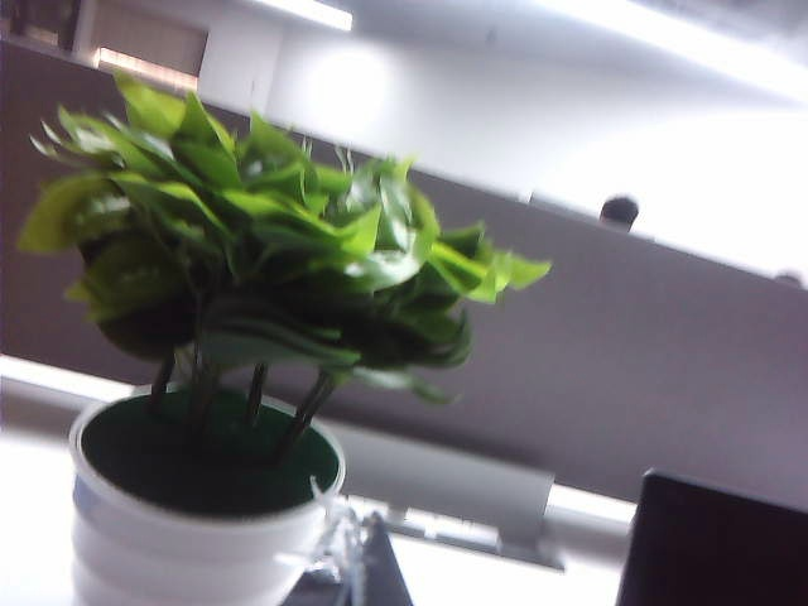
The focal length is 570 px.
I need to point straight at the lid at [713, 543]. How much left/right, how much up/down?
Right by 15.6 cm; down by 16.2 cm.

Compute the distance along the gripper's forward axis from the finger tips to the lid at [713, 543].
12.9 cm.

